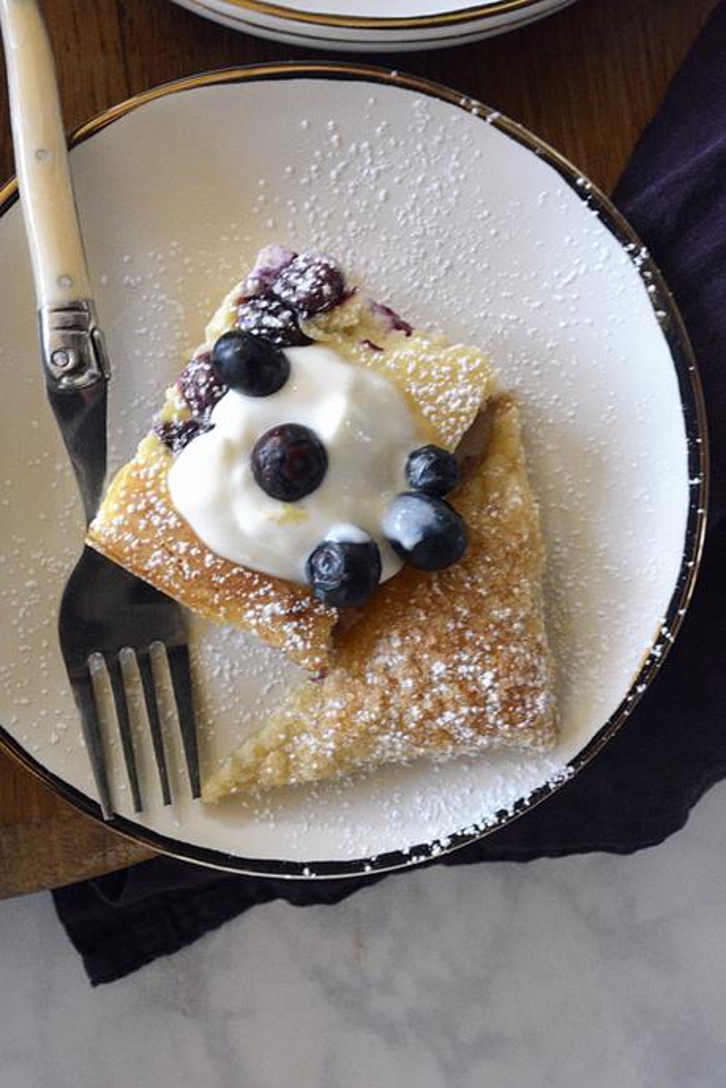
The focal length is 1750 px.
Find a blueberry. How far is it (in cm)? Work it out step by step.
Pixel: (425, 531)
Endpoints: (390, 506), (460, 556)
Size in pixels = sqrt((460 - 390)^2 + (556 - 506)^2) = 86 px
True size: about 1.8 cm
Depth = focal length * true size / size in pixels = 1750 * 1.8 / 86 = 36.6 cm
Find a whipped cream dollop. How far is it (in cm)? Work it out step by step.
Pixel: (346, 487)
Endpoints: (194, 531), (406, 401)
Size in pixels = sqrt((406 - 194)^2 + (531 - 401)^2) = 249 px
True size: about 5.1 cm
Depth = focal length * true size / size in pixels = 1750 * 5.1 / 249 = 35.8 cm
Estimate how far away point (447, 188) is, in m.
0.392
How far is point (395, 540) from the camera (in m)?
0.362
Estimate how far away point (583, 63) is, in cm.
40.0
